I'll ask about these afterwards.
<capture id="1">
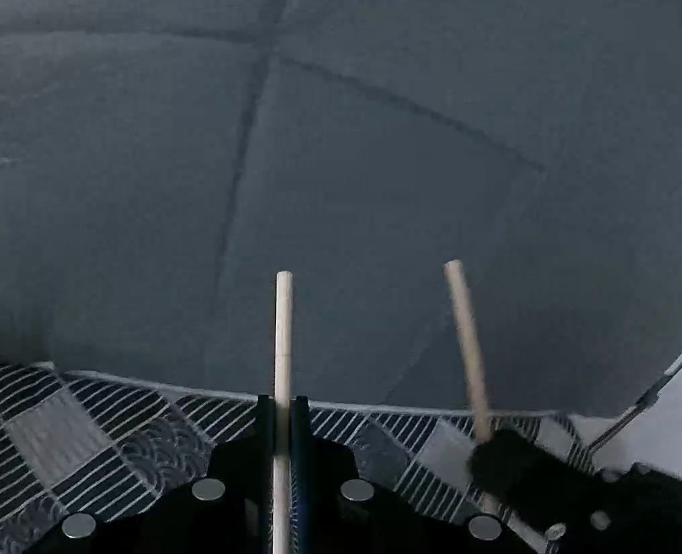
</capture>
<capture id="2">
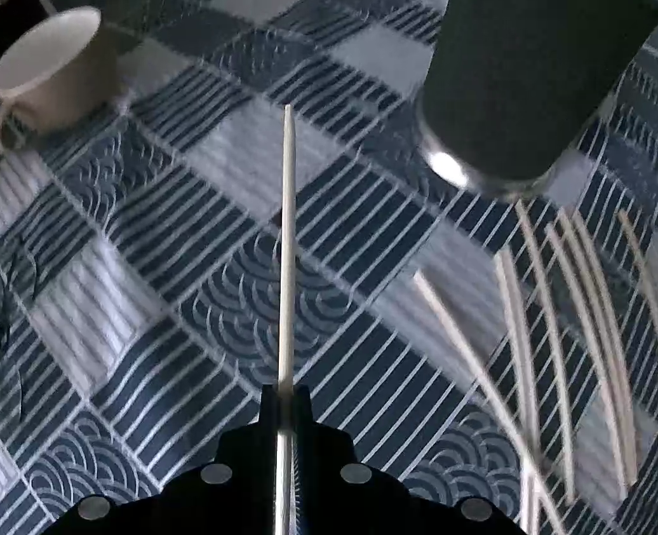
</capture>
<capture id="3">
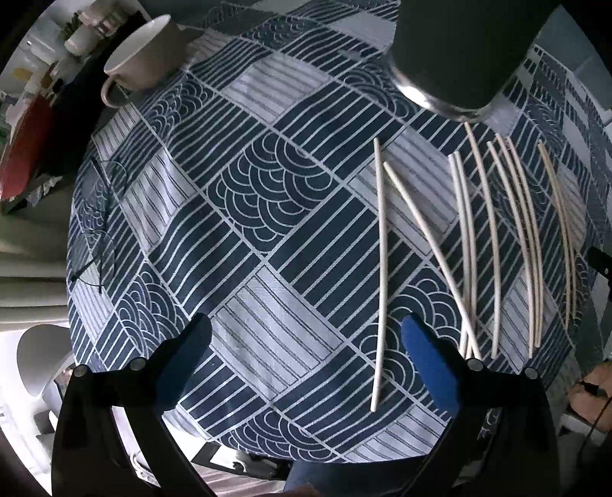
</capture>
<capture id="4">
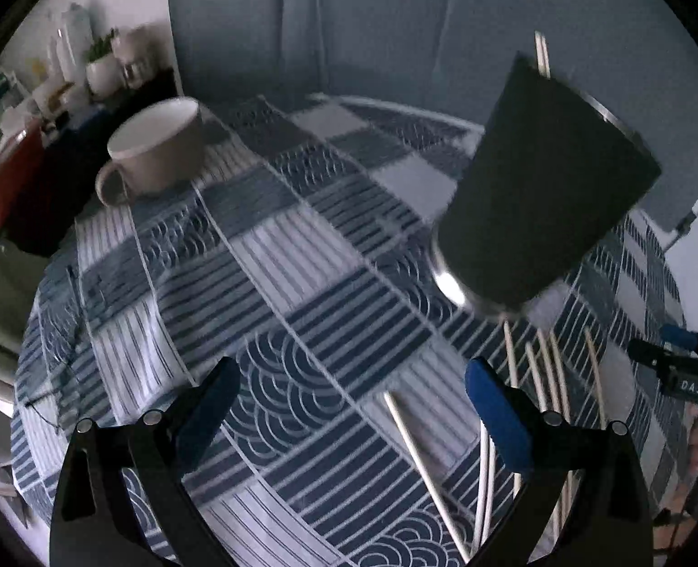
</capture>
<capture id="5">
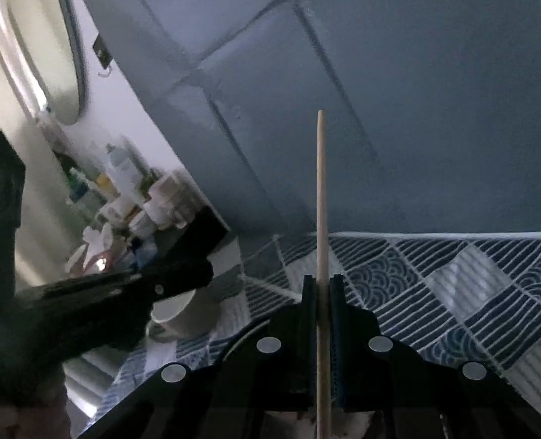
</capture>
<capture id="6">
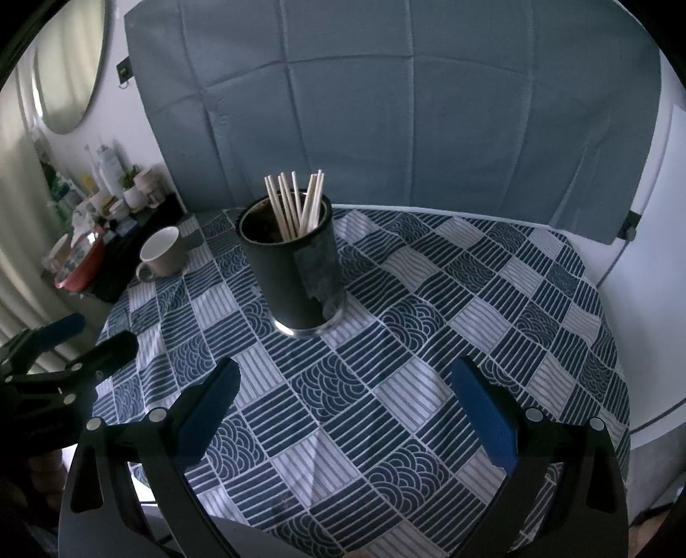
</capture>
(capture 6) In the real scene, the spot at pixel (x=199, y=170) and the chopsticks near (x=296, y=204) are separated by 401 mm, point to point.
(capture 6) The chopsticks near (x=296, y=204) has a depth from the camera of 305 mm.
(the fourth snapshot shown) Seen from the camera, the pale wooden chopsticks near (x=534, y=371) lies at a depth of 177 mm.
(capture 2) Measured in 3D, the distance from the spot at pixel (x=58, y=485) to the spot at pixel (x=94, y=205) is 185 mm.
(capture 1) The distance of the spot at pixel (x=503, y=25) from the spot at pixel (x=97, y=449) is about 444 mm.
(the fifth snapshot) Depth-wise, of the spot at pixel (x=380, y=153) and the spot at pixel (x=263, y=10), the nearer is the spot at pixel (x=263, y=10).
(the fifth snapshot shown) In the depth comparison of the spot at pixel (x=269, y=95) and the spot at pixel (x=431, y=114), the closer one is the spot at pixel (x=431, y=114).
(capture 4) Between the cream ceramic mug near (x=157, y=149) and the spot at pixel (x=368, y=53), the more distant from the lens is the spot at pixel (x=368, y=53).
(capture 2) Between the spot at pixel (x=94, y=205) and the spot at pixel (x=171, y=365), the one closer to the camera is the spot at pixel (x=171, y=365).
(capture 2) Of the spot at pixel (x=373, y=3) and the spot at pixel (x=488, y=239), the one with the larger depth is the spot at pixel (x=373, y=3).
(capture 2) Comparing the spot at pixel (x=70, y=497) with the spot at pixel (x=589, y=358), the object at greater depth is the spot at pixel (x=589, y=358).
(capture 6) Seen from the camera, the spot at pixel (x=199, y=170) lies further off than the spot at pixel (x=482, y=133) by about 163 mm.
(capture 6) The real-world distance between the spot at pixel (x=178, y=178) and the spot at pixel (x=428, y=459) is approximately 764 mm.
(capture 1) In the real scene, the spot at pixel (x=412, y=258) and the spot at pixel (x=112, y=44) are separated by 249 mm, point to point.
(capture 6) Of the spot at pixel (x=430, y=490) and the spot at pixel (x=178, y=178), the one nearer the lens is the spot at pixel (x=430, y=490).
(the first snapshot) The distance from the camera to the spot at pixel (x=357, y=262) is 306 mm.
